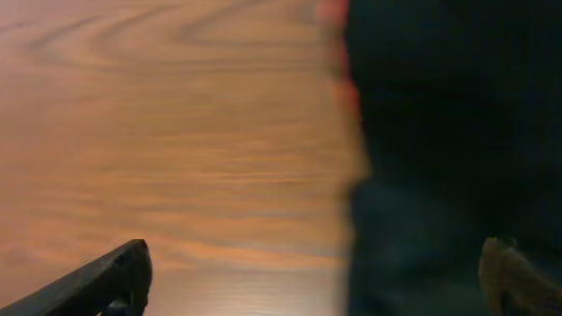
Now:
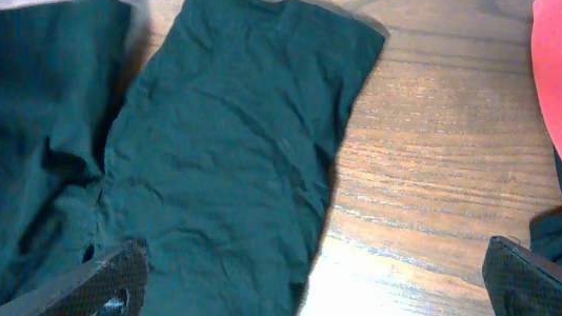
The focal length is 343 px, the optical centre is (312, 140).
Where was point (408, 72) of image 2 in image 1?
[239, 79]
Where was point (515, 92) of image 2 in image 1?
[323, 83]
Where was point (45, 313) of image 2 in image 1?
on the gripper
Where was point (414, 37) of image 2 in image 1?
[241, 49]
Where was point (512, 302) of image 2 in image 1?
on the gripper
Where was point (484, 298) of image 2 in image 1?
[315, 264]
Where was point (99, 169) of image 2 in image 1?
out of view
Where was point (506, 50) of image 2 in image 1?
[314, 50]
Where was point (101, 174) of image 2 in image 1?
out of view
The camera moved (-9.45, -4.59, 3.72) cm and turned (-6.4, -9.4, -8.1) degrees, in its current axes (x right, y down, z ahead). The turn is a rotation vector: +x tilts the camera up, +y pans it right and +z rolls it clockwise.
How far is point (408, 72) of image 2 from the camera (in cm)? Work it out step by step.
Match in image 1: (239, 79)
Lens distortion: small
Without the rotation = (239, 79) rotated by (6.4, 9.4, 8.1) degrees = (307, 34)
Shift in x = 307 - 408 = -101 px
Pixels from centre = 307 - 312 = -5 px
Depth = (focal length · move right - pixels from centre · move ahead) / shift = (343 · (-9.45) - (-5) · 3.72) / (-101) = (-3241.35 - (-18.6)) / (-101) = -3222.75 / (-101) = 31.9 cm
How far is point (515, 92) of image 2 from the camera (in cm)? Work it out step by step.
Match in image 1: (323, 83)
Lens distortion: small
Without the rotation = (323, 83) rotated by (6.4, 9.4, 8.1) degrees = (392, 47)
Shift in x = 392 - 515 = -123 px
Pixels from centre = 392 - 312 = 80 px
Depth = (focal length · move right - pixels from centre · move ahead) / shift = (343 · (-9.45) - 80 · 3.72) / (-123) = (-3241.35 - 297.6) / (-123) = -3538.95 / (-123) = 28.8 cm
